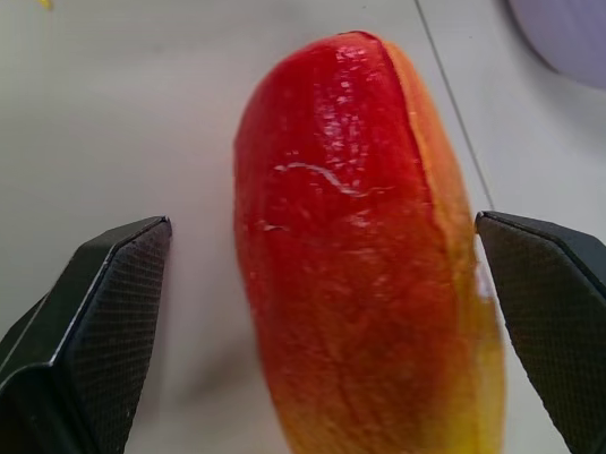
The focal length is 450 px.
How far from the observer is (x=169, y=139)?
0.350 ft

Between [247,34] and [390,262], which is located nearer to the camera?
[390,262]

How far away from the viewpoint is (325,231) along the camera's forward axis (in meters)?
0.078

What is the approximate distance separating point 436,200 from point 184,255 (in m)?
0.057

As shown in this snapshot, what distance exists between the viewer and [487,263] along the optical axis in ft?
0.348

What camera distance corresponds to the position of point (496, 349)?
3.70 inches

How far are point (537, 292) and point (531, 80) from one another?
171mm

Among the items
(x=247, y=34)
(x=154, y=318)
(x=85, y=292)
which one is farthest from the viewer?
(x=247, y=34)

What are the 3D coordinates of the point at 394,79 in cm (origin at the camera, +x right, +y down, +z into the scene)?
(1.7, -2.7, 8.3)

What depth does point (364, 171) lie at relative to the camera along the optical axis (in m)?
0.078

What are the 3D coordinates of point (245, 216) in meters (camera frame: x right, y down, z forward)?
(-0.011, -0.002, 0.087)

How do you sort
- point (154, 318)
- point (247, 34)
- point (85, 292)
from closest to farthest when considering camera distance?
point (85, 292) → point (154, 318) → point (247, 34)

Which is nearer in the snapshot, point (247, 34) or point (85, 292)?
point (85, 292)

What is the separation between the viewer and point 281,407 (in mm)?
88

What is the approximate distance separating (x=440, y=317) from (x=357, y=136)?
35 mm

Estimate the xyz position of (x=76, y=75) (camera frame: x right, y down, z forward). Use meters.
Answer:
(-0.052, -0.035, 0.098)

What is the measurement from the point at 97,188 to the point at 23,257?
0.021 meters

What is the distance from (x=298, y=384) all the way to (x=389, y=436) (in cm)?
1.8

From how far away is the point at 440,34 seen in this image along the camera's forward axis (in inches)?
7.11

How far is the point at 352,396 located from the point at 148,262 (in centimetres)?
4.5

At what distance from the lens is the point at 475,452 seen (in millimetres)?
87

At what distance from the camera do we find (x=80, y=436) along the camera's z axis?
0.201 ft
